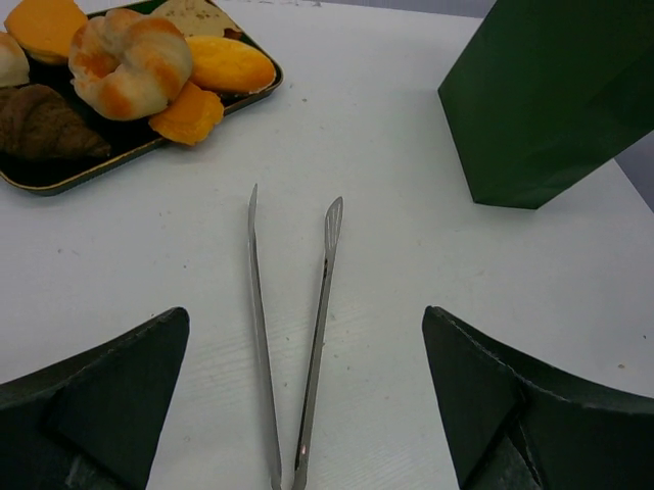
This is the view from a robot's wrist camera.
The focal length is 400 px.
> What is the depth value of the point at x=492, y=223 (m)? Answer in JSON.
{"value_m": 0.507}
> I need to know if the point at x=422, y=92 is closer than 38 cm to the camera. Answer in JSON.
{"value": false}
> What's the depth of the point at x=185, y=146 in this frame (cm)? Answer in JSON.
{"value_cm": 41.4}
